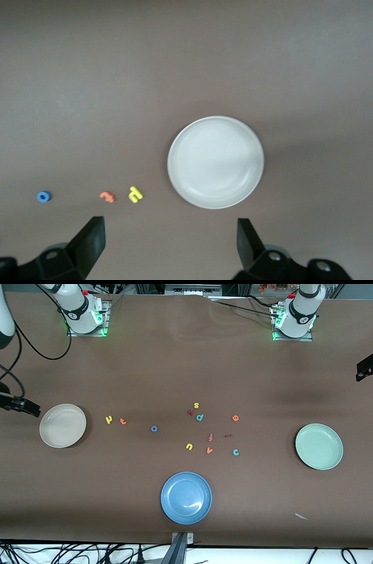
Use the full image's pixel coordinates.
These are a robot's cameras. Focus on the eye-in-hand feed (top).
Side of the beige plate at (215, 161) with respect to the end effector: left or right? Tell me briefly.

Going by the photo, right.

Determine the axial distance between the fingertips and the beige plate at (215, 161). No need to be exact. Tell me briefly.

Looks like 32 cm.

